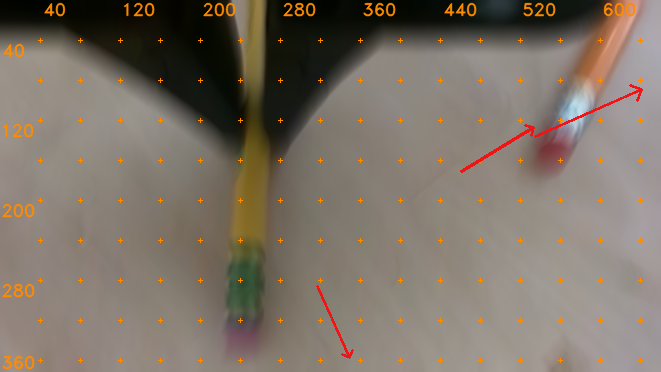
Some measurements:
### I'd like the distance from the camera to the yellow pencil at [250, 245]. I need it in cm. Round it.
Approximately 9 cm.

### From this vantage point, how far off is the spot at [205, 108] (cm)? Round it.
Approximately 8 cm.

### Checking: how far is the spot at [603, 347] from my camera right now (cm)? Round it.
Approximately 9 cm.

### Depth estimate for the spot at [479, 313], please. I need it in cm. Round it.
Approximately 9 cm.

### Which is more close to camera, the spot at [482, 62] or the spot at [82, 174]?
The spot at [82, 174].

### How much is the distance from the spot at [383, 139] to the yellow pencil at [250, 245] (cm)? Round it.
Approximately 4 cm.

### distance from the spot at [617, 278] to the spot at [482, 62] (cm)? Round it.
Approximately 6 cm.

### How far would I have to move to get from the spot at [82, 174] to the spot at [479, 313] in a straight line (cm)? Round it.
Approximately 10 cm.

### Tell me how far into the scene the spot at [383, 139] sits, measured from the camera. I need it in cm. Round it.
Approximately 11 cm.

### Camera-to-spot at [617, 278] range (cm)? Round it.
Approximately 10 cm.

